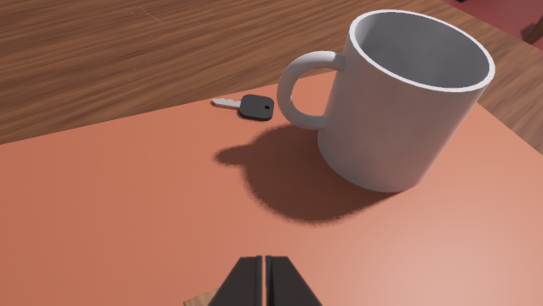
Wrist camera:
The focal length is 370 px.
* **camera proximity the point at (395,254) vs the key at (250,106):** point at (395,254)
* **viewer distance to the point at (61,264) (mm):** 189
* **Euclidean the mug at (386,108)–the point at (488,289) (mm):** 118
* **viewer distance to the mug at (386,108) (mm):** 201
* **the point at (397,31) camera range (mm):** 249
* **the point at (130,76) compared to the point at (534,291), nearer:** point at (534,291)
